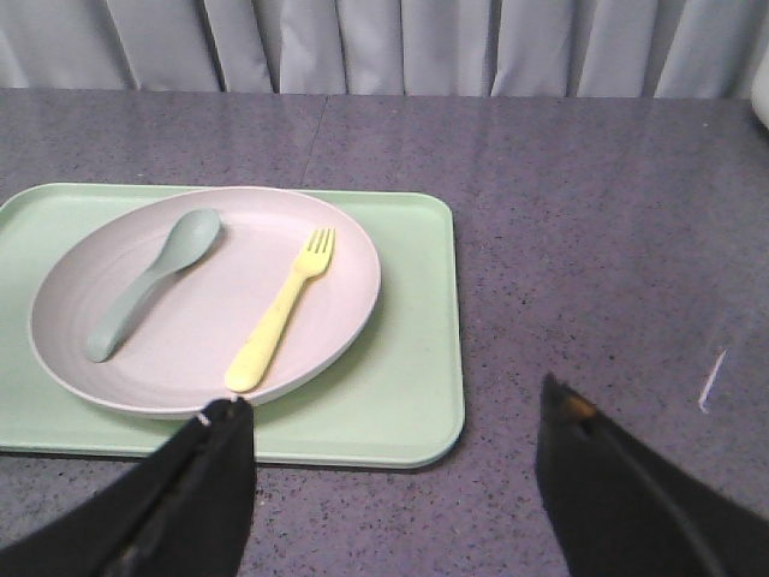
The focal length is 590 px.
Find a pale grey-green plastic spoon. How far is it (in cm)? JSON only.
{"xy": [194, 233], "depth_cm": 46.8}
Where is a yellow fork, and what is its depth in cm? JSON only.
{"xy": [249, 366], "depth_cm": 36.5}
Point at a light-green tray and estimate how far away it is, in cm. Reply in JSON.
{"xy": [386, 408], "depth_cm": 34.8}
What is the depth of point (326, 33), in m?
0.665
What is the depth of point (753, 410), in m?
0.347
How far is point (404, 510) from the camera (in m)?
0.303
